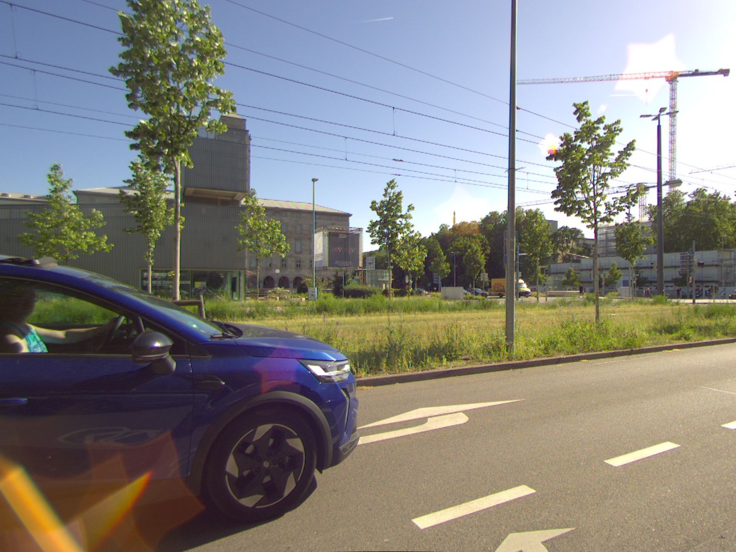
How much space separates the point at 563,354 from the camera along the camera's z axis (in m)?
8.18

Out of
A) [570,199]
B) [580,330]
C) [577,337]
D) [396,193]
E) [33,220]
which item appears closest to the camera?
[577,337]

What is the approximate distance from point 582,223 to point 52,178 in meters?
28.4

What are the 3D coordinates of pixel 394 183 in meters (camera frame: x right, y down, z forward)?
(1.22, -4.03, 20.57)

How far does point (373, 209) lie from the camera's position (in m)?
20.8

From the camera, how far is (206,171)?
117 ft

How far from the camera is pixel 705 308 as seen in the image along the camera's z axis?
17228mm

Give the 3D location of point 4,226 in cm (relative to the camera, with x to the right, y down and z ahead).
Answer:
(-2348, -307, 3069)

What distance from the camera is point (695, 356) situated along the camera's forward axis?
8568 mm

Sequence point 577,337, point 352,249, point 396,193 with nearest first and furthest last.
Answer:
point 577,337
point 396,193
point 352,249

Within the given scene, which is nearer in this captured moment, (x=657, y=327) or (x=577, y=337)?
(x=577, y=337)

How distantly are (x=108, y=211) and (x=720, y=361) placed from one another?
117 feet

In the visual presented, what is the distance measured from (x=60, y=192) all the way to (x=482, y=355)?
2833 centimetres

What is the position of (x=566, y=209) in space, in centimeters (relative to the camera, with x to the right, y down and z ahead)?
(507, -161, 1127)

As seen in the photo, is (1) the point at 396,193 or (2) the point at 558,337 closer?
(2) the point at 558,337

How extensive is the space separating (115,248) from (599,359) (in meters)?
33.6

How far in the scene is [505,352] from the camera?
8.23 meters

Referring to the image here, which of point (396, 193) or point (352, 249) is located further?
point (352, 249)

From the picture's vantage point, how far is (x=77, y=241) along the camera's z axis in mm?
26120

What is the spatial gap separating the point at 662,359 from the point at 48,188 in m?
30.6

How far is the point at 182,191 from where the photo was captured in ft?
125

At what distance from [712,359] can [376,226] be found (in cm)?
1471

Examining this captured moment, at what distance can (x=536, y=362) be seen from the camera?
766 centimetres
